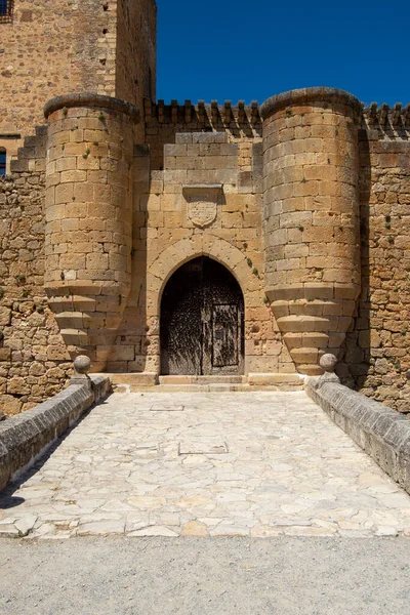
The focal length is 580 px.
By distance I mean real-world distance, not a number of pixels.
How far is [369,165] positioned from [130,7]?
32.6 ft

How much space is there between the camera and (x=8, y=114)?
15.6 metres

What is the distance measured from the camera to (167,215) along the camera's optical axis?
10.4 m

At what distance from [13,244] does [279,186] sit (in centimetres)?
485

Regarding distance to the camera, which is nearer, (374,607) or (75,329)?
(374,607)

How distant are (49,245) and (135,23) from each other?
10.4 meters

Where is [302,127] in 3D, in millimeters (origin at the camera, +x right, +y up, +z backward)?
(1615, 2967, -9484)

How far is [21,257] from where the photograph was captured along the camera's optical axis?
1037cm

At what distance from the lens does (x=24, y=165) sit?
34.3 feet

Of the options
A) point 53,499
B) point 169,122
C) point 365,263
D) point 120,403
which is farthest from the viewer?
point 169,122

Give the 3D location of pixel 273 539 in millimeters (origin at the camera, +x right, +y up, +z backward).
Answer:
(419, -1427, -3535)

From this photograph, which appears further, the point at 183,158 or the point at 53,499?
the point at 183,158

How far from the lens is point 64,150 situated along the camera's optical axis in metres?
9.68

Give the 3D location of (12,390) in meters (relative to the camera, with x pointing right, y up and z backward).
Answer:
(-3.45, -1.48, -10.32)

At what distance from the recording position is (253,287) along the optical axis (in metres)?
10.1

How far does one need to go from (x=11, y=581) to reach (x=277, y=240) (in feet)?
24.6

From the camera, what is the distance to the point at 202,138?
1040 centimetres

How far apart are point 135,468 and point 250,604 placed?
243cm

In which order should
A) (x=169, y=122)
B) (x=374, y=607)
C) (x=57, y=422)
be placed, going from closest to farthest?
1. (x=374, y=607)
2. (x=57, y=422)
3. (x=169, y=122)

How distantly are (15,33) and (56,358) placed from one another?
10.2 m

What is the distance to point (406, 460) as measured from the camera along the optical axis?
4340 millimetres

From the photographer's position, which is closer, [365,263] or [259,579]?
[259,579]

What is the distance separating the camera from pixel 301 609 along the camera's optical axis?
8.95 feet
